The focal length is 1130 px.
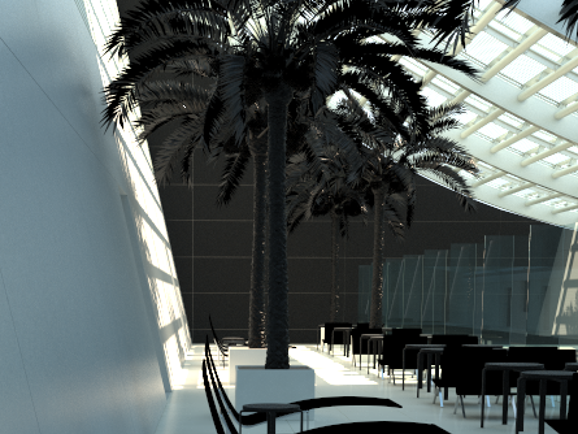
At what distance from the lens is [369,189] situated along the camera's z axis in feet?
95.6

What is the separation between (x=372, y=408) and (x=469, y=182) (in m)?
24.6

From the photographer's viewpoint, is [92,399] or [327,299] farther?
[327,299]

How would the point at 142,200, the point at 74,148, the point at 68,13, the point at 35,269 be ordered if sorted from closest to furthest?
1. the point at 35,269
2. the point at 74,148
3. the point at 68,13
4. the point at 142,200

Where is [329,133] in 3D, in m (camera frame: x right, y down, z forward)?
(0.64, -1.32, 19.23)

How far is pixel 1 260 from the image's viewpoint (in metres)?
5.61

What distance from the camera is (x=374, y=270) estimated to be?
28.4 metres

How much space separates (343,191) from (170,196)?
588cm

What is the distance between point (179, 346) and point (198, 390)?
796 centimetres

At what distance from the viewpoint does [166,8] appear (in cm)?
1494

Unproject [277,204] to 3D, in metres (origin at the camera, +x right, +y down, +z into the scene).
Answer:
(-0.16, -0.15, 15.06)

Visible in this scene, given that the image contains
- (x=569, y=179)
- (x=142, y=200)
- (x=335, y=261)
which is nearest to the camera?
(x=142, y=200)

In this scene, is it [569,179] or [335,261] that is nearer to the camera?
[569,179]

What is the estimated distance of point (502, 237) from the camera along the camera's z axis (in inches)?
803

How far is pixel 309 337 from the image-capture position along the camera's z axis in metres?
39.6

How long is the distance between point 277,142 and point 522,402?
460 centimetres

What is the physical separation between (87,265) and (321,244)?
99.2 feet

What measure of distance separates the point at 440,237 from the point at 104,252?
29.2 meters

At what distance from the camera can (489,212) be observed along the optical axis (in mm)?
40297

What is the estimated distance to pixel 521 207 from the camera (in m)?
39.9

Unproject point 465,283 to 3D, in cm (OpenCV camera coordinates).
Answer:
(353, 135, 2316)

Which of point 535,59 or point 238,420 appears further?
point 535,59

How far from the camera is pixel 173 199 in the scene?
1559 inches
